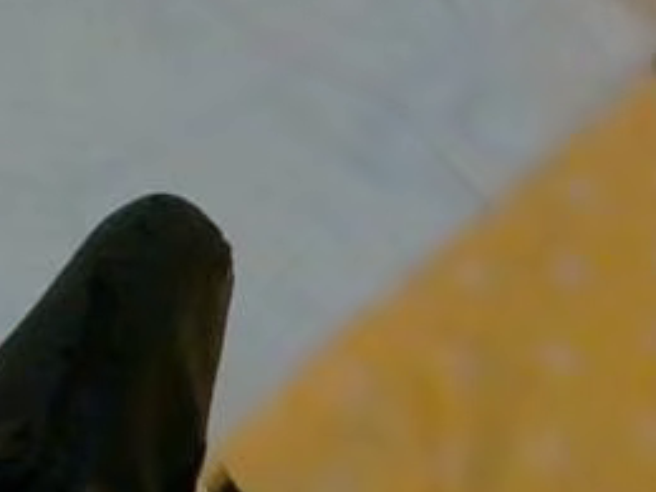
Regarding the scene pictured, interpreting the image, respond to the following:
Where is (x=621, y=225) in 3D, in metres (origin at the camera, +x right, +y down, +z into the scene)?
(0.080, -0.005, 0.272)

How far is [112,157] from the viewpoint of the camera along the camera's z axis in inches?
12.95

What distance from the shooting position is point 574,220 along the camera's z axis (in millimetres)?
278

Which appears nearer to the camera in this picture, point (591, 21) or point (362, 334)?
point (362, 334)

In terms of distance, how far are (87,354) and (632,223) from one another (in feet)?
0.722

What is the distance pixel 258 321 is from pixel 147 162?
0.231 ft

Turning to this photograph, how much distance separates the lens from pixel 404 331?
0.269 metres

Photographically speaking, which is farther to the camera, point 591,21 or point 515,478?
point 591,21

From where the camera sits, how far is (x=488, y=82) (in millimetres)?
340

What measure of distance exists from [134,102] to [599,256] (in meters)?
0.164

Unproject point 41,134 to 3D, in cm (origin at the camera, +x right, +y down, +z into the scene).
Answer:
(-9.2, -3.6, 33.6)

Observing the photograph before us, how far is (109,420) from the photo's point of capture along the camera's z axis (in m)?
0.072

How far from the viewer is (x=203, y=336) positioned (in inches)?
3.76

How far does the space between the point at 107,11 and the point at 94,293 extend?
0.306 m

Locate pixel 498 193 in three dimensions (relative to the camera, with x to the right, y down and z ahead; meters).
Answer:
(0.053, -0.016, 0.311)

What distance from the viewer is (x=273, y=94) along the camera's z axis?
0.342m

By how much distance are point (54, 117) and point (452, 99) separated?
13.2cm

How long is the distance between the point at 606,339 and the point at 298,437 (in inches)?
3.19

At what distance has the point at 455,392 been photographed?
254 millimetres

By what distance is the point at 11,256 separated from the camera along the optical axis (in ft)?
1.012

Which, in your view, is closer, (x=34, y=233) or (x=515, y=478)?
(x=515, y=478)
